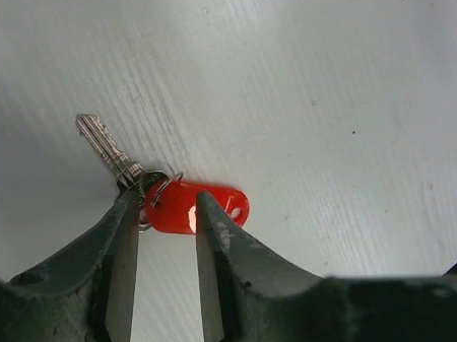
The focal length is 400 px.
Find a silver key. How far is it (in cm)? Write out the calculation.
Pixel: (126, 169)
Edges: (86, 114), (135, 184)
Span in the image = sqrt((135 - 86)^2 + (184 - 114)^2) = 85 px
Actual span ≈ 3.2 cm
Distance from the camera = focal length * actual span / span in the image = 400 * 3.2 / 85 = 15.1 cm
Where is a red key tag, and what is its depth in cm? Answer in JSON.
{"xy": [171, 205], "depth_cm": 15.4}
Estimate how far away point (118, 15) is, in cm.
13.9
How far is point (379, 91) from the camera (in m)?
0.195
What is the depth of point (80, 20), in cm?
13.5
